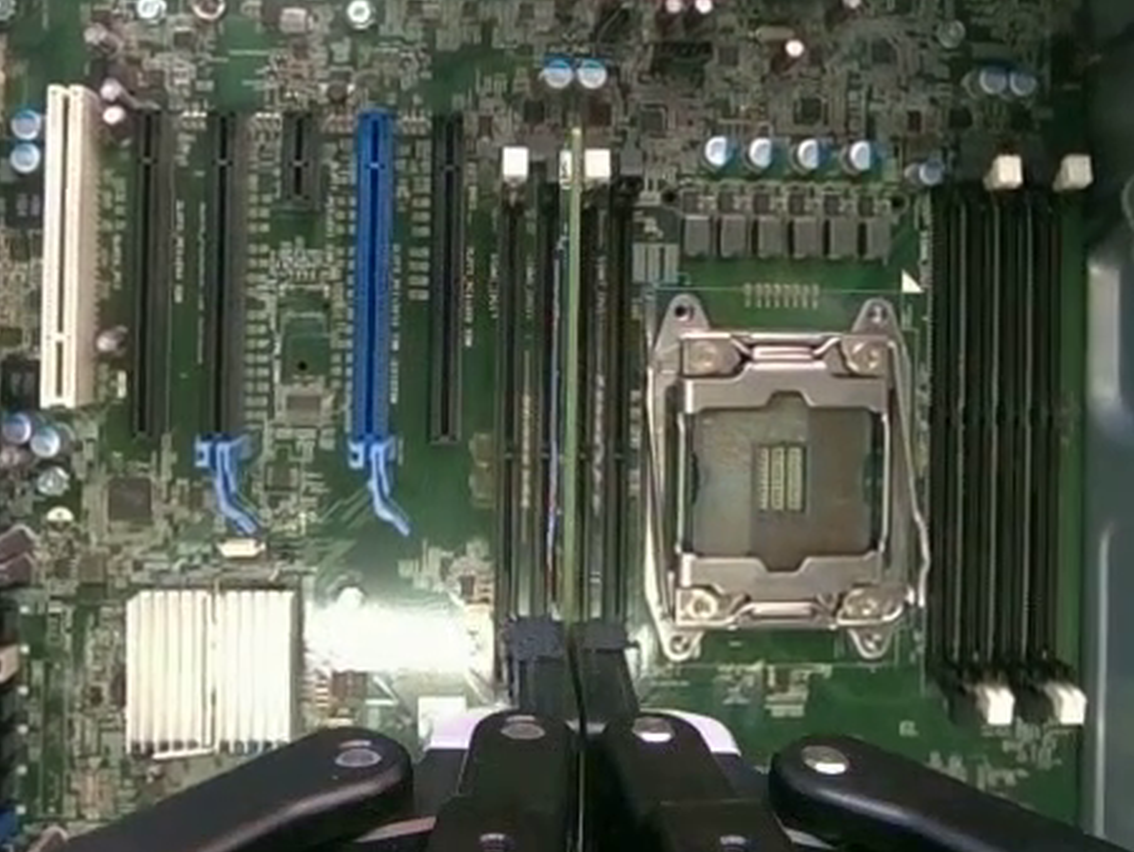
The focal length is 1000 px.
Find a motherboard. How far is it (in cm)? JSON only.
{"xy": [414, 313], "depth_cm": 28.0}
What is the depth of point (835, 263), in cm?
28.6
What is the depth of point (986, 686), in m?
0.272
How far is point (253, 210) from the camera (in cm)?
27.9
